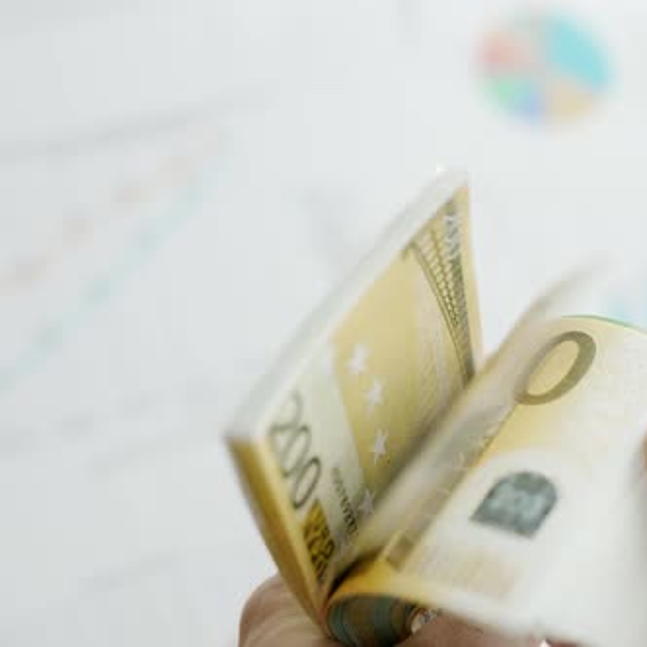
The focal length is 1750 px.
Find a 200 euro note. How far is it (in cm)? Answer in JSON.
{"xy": [361, 392], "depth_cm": 36.5}
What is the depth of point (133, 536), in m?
0.508
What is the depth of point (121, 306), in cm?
54.4
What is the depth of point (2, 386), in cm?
52.6
